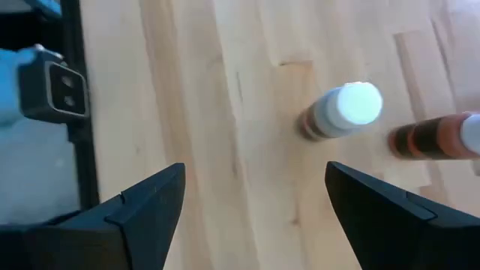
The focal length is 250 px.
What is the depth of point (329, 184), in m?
0.106
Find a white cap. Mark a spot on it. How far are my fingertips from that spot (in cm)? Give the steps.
Where the fingertips would meet: pixel (262, 174), depth ≈ 10.9 cm
White cap: pixel (355, 103), depth ≈ 14.2 cm
Ahead = object depth - fingertip depth = 14.2 - 10.9 = 3.3 cm
Right of the fingertips ≈ 5.8 cm
Down from the fingertips ≈ -3.5 cm
Total distance = sqrt(ahead^2 + right^2 + down^2) = sqrt(3.3^2 + 5.8^2 + (-3.5)^2) = 7.5 cm
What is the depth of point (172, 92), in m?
0.245
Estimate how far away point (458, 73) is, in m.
0.243
